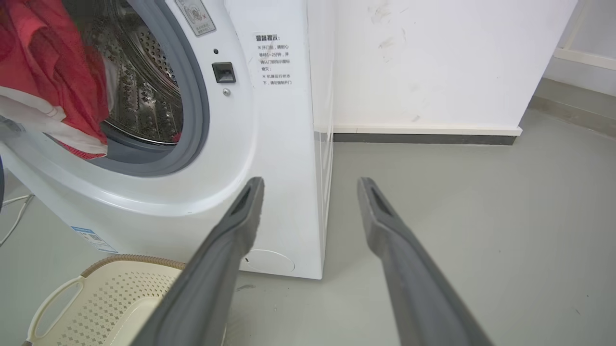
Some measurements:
**Which one is deeper in the image, the dark baseboard near <423, 138> or the surface at <83, 204>?**
the dark baseboard near <423, 138>

**What's farther from the viewpoint: the surface at <566, 169> or the surface at <541, 313>?**
the surface at <566, 169>

**What's the depth of the surface at <284, 61> in this frame?**
0.229 m

**Where along the depth axis is the surface at <553, 228>, counting from the camera?**
0.596 m

**Could you estimate how far the surface at <567, 190> is from the camera?**
0.684 m

**I'd like the distance from the camera to the surface at <133, 327>.**
0.497 m

